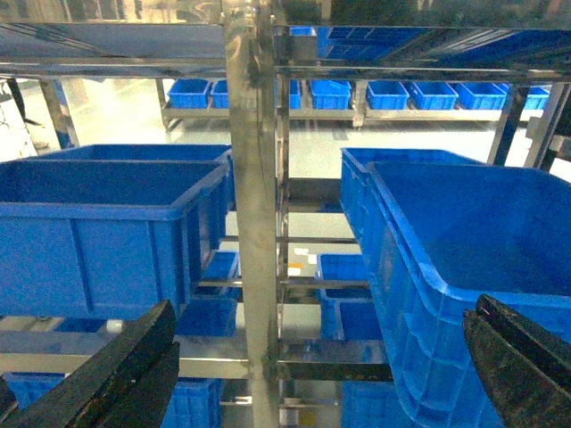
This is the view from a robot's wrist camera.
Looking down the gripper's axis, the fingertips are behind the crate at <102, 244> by 0.31 m.
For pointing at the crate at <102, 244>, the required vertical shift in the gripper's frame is down.
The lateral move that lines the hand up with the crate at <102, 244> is 0.25 m to the left.
